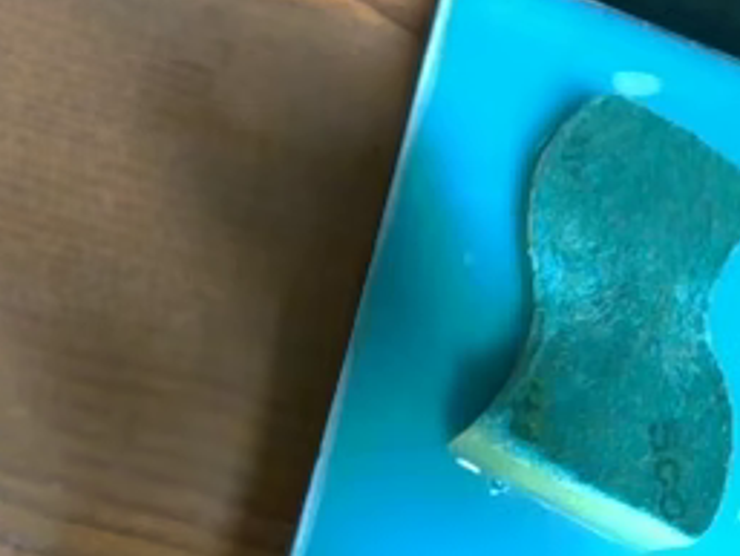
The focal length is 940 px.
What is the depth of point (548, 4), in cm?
30.9
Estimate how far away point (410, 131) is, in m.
0.278
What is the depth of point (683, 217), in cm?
26.8
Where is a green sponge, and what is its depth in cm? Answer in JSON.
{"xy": [597, 436], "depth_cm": 23.8}
